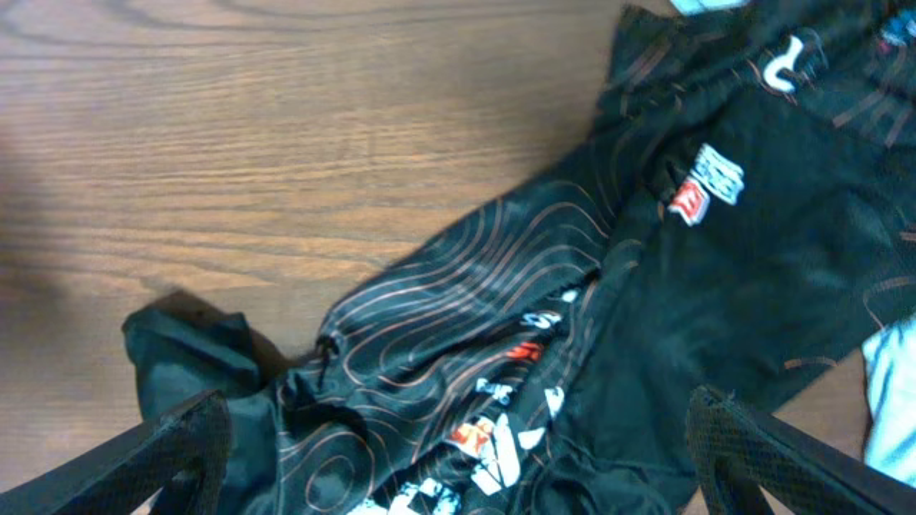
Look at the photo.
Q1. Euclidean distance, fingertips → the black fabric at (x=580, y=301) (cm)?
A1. roughly 22.3 centimeters

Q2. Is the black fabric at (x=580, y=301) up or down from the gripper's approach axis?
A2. down

